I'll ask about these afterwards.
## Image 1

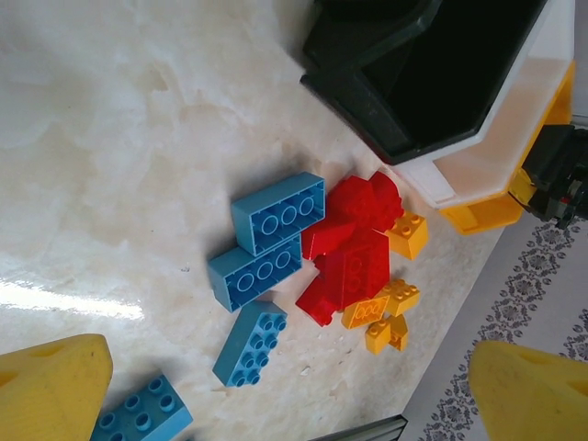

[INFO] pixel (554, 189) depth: 34.6 cm
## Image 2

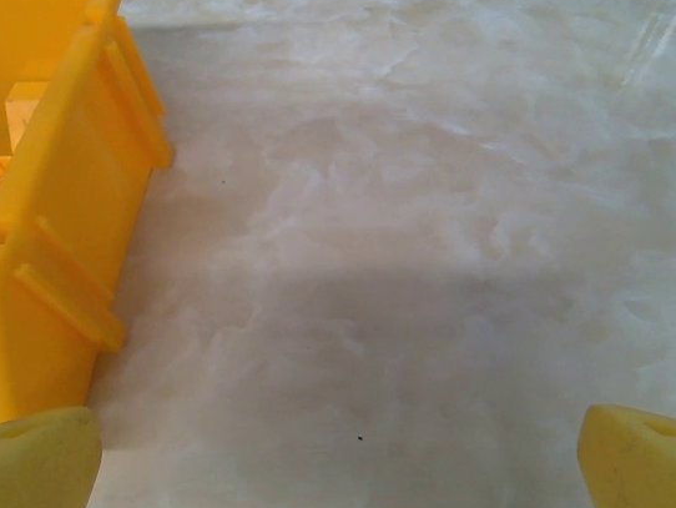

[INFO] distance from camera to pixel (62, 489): 8.3 cm
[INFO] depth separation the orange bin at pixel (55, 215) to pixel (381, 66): 12.3 cm
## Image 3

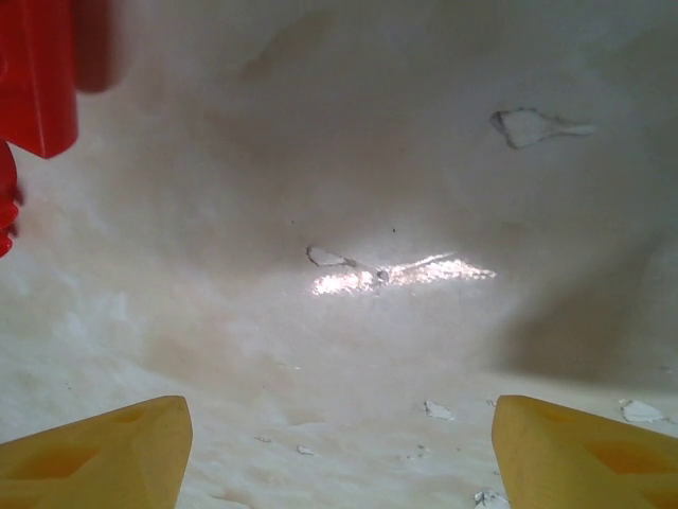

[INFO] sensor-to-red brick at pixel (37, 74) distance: 7.5 cm
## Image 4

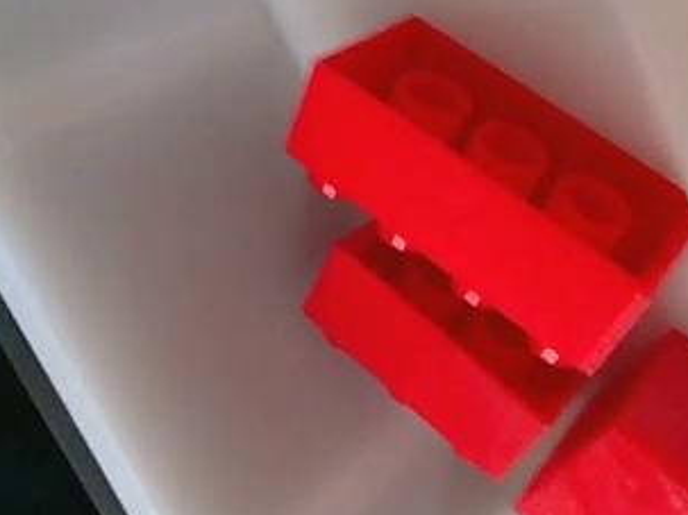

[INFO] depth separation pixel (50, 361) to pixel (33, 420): 11.2 cm
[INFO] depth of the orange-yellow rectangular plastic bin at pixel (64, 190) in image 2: 14.8 cm
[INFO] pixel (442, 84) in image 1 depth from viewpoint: 26.2 cm
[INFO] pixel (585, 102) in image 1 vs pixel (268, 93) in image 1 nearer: pixel (268, 93) in image 1
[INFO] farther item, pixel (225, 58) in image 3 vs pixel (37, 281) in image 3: pixel (37, 281) in image 3
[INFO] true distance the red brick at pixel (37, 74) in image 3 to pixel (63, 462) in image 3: 6.9 cm
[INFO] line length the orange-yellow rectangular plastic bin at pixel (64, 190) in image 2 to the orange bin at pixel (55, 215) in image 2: 0.9 cm
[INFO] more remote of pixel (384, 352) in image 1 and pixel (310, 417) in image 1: pixel (384, 352) in image 1
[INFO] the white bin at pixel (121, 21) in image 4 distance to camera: 15.9 cm
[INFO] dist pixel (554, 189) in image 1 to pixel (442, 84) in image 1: 18.2 cm
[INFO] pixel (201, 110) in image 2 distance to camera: 25.4 cm
